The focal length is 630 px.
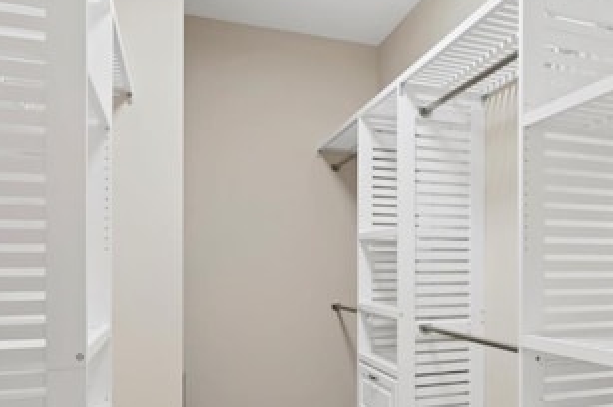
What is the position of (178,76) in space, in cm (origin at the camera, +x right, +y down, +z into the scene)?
(-55, -57, 315)

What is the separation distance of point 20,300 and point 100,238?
0.60 metres

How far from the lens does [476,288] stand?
2.58 m

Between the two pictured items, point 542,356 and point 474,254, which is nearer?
point 542,356

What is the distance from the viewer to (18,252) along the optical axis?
1373mm

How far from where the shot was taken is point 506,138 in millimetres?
2486

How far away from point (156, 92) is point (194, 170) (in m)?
0.85

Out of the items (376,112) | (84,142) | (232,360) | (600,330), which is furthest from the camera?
(232,360)

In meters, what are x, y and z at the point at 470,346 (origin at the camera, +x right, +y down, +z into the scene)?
(0.70, 0.61, 2.57)

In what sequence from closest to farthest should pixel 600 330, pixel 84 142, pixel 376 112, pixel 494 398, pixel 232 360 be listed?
pixel 84 142 < pixel 600 330 < pixel 494 398 < pixel 376 112 < pixel 232 360

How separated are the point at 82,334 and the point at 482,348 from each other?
5.64 feet

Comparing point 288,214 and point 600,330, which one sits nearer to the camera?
point 600,330

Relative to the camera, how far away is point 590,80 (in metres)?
1.70

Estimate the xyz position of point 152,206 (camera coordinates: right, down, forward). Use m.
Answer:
(-0.67, 0.03, 3.08)

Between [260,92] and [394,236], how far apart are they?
1719 mm

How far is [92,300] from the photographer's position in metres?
1.76

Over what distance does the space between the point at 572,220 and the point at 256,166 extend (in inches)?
100

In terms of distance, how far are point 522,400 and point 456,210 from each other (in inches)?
45.6

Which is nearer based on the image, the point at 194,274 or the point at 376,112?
the point at 376,112

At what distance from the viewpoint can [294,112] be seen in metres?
4.09

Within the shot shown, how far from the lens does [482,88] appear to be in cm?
263

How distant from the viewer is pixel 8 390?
53.3 inches

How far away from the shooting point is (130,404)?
2967mm
